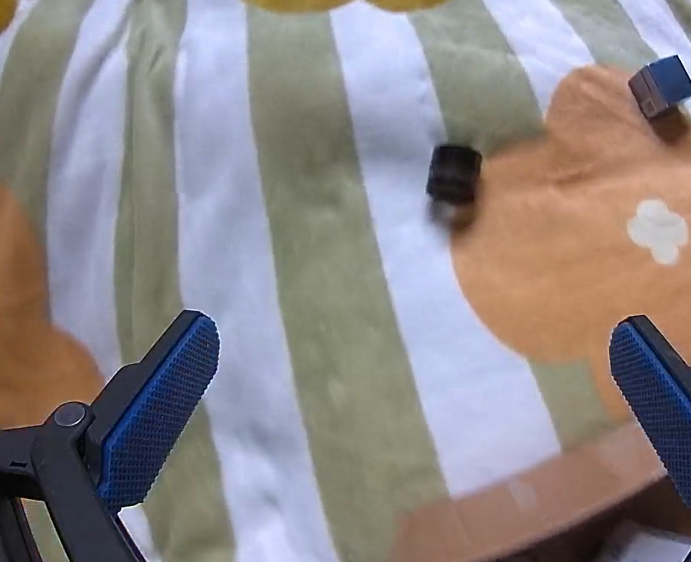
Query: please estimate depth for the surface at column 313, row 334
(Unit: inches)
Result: ~11.8 inches
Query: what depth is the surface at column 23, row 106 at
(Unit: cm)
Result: ~32.3 centimetres
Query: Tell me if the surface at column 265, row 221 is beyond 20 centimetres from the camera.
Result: yes
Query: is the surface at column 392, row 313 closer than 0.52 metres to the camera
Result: yes
